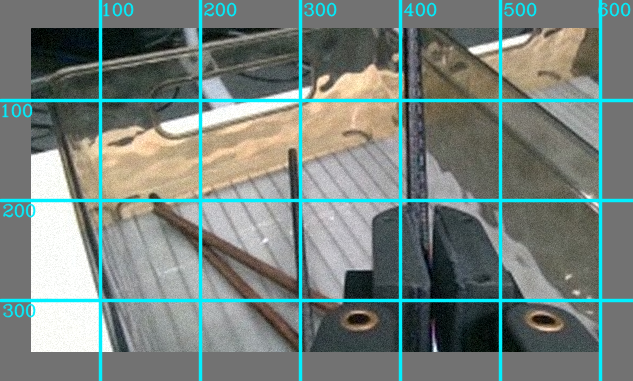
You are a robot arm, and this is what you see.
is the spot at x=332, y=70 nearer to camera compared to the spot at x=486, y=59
yes
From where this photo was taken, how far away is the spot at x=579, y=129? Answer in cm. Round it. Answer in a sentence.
In camera coordinates, the spot at x=579, y=129 has a depth of 30 cm.
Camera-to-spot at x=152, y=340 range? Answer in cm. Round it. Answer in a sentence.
The range from the camera to the spot at x=152, y=340 is 19 cm.
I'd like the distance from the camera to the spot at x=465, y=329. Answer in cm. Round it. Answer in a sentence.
The distance from the camera to the spot at x=465, y=329 is 8 cm.
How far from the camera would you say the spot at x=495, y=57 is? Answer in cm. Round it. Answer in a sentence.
The spot at x=495, y=57 lies at roughly 32 cm from the camera.
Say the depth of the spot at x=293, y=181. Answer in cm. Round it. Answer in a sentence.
Looking through the camera, the spot at x=293, y=181 is about 25 cm away.
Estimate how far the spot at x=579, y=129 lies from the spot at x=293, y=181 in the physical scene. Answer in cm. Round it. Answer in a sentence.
The estimated distance from the spot at x=579, y=129 to the spot at x=293, y=181 is 20 cm.
